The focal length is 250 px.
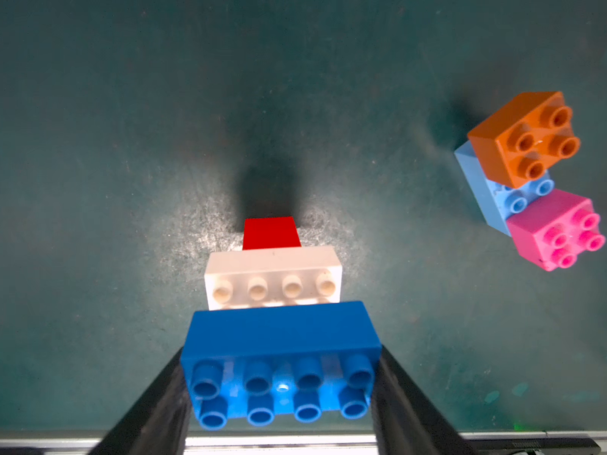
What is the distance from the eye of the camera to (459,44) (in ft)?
0.466

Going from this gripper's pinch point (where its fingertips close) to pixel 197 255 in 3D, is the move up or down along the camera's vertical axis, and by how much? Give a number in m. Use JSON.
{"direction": "up", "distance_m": 0.031}

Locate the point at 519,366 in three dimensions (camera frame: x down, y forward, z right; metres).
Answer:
(0.119, 0.257, 0.196)

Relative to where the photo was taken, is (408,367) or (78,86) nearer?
(78,86)

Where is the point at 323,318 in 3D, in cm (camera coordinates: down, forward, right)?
(2.9, 8.8, 0.6)

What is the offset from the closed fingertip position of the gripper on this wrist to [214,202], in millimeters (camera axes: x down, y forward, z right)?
(-63, 59, -47)

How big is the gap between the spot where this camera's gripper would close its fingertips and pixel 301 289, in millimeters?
30

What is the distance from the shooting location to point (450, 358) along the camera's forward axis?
0.240m

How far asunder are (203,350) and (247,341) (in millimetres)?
14

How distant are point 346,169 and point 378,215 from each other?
0.125 feet

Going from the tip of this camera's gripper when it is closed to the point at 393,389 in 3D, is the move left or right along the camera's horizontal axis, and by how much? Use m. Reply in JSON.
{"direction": "right", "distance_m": 0.035}

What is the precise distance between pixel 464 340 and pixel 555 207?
129mm

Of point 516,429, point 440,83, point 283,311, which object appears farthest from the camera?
point 516,429

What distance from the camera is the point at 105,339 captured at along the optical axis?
0.182 meters

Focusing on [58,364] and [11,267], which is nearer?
[11,267]

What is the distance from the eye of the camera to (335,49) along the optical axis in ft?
0.437

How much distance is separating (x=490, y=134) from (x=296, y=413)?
146mm

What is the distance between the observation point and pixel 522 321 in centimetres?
23.3

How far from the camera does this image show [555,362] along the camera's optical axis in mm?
261

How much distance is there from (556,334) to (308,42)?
0.300 meters

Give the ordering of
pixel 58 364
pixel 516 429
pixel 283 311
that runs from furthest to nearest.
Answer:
pixel 516 429 → pixel 58 364 → pixel 283 311

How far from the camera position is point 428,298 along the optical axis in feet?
0.688

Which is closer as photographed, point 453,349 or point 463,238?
point 463,238

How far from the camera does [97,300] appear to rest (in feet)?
0.554

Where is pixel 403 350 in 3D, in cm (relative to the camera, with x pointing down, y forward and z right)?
(9.8, 22.9, 8.4)

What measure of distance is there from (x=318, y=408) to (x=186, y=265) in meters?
0.124

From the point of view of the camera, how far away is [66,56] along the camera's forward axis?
0.376 feet
